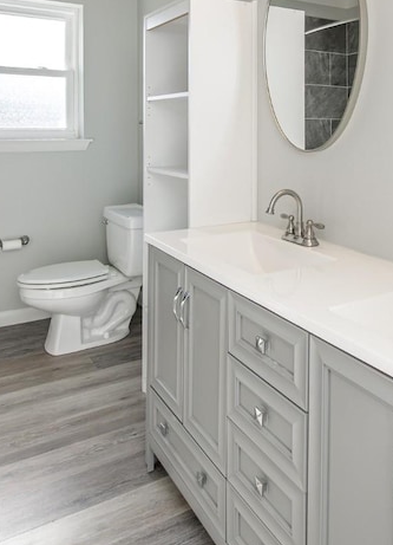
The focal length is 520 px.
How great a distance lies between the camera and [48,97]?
11.4 ft

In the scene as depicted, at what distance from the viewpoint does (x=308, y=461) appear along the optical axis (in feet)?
3.98

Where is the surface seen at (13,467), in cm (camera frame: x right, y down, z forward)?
(-69, 72, 226)

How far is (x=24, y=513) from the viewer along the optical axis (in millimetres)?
2016

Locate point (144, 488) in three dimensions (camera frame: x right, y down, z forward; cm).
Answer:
(-17, 76, 209)

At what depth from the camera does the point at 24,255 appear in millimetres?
3605

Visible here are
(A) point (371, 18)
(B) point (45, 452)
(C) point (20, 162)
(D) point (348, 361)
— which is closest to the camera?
(D) point (348, 361)

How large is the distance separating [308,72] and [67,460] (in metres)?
1.78

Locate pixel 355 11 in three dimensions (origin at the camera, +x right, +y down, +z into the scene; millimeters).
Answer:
(521, -852, 1527)

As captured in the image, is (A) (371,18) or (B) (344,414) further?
(A) (371,18)

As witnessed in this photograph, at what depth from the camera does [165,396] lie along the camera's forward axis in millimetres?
1996

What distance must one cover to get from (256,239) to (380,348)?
107 centimetres

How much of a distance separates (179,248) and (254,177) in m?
0.66

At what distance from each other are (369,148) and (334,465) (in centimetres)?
95

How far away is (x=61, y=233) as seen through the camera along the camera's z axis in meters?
3.68

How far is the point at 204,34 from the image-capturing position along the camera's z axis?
1997 mm

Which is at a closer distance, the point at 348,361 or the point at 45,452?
the point at 348,361

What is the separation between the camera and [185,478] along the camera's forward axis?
188 cm

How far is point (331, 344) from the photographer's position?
3.56 ft

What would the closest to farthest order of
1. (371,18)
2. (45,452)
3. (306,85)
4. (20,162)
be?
(371,18), (306,85), (45,452), (20,162)

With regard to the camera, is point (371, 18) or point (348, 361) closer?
point (348, 361)

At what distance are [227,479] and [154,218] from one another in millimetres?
1312

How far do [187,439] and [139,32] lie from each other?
9.47ft
